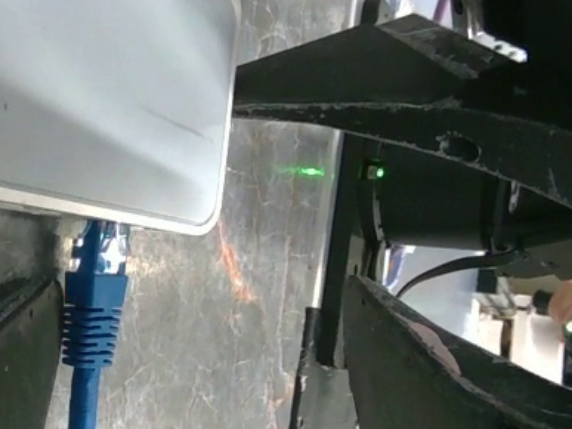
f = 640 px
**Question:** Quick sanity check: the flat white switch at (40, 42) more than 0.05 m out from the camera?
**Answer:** Yes

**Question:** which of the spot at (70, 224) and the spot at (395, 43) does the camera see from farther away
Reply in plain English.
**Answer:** The spot at (395, 43), by depth.

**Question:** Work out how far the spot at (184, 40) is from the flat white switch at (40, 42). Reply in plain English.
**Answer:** It's about 0.049 m.

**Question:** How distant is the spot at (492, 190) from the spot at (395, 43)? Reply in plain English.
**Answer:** I get 0.146 m.

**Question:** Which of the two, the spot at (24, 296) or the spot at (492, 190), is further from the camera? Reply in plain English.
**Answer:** The spot at (492, 190) lies farther out.

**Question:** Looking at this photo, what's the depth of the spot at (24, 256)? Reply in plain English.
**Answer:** Maybe 0.139 m.

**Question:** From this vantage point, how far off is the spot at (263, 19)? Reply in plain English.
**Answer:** 0.245 m from the camera.

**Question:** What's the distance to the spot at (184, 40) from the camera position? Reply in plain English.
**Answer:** Around 0.154 m.

